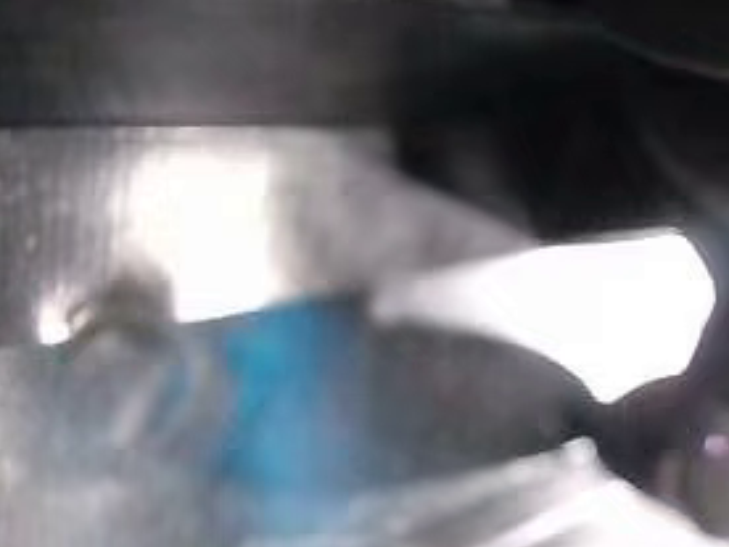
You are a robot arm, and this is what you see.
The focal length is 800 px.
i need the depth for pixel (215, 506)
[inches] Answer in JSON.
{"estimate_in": 3.6}
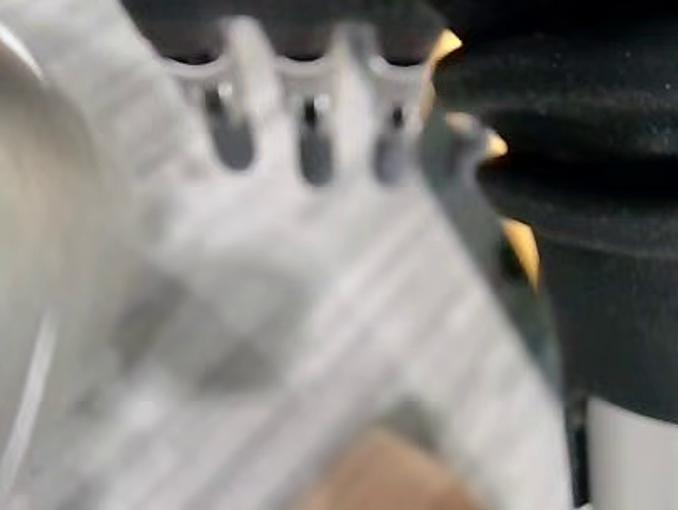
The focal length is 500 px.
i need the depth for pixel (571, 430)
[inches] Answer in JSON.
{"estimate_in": 3.4}
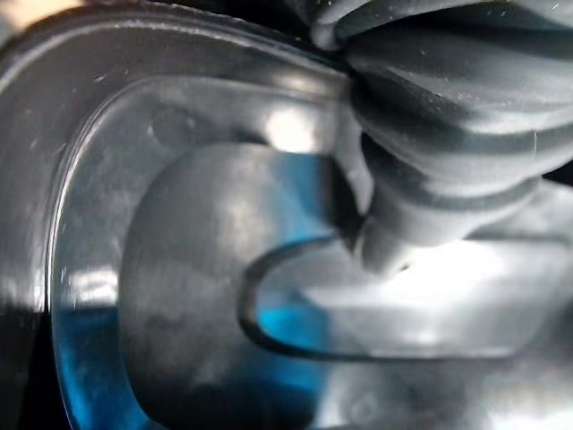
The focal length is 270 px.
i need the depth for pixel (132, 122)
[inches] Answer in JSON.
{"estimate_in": 3.1}
